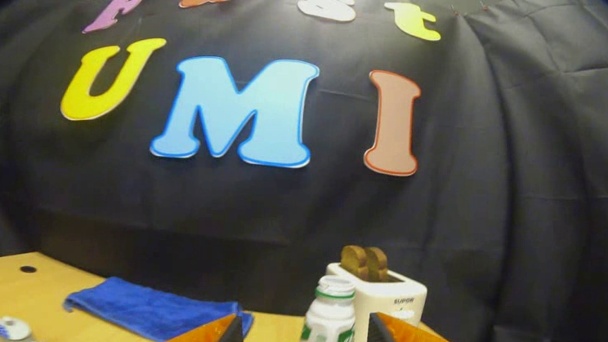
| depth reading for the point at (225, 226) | 51 centimetres. |
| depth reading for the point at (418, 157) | 60 centimetres. |
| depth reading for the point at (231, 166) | 53 centimetres. |
